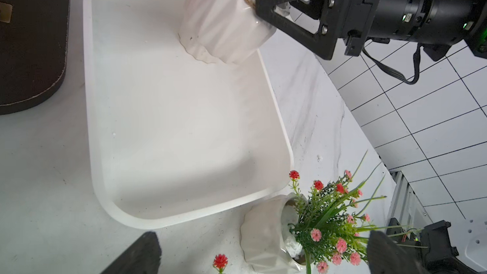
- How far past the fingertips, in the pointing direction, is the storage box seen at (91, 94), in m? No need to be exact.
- 0.13 metres
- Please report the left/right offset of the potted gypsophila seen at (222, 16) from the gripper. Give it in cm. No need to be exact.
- left by 3 centimetres
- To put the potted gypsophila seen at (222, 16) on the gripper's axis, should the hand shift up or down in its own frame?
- up
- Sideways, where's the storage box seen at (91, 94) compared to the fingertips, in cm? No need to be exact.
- left by 16 centimetres
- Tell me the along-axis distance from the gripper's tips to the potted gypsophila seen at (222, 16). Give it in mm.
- 161 millimetres
